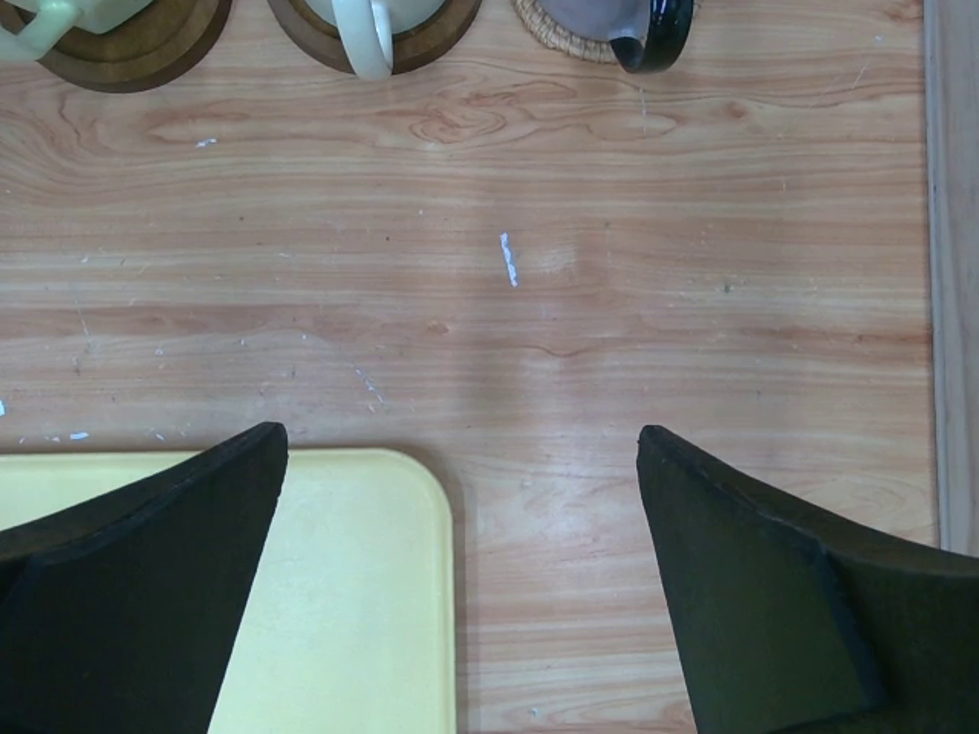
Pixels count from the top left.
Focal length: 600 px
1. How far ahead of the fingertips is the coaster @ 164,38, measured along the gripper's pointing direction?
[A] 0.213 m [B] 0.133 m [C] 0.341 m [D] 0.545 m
A
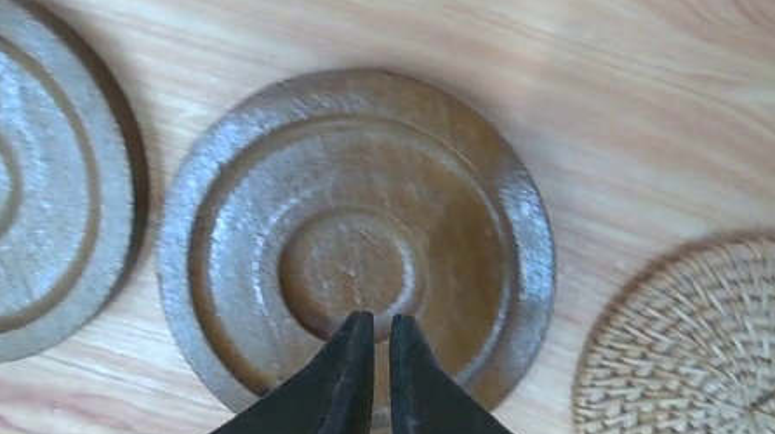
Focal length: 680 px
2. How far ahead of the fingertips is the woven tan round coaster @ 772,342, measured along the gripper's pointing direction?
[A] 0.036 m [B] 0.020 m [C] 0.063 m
B
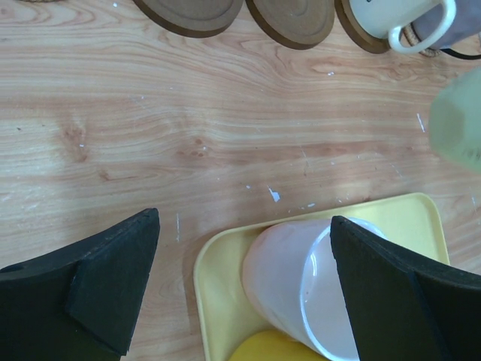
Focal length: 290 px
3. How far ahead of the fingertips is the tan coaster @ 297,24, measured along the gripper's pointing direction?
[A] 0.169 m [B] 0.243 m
B
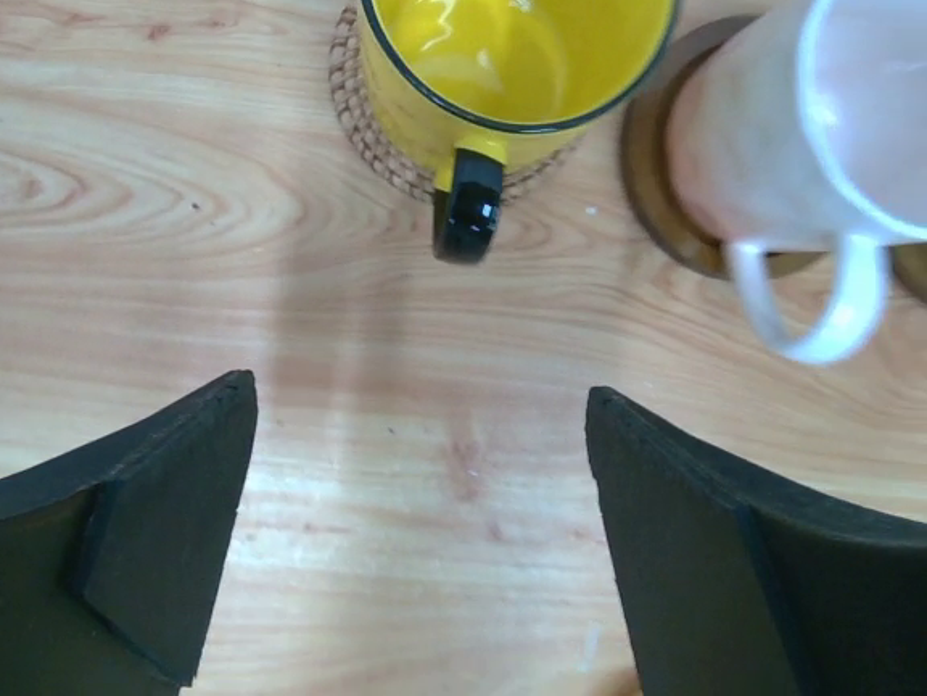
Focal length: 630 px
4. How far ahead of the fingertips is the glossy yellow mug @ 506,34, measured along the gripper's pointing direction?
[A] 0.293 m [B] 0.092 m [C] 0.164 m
C
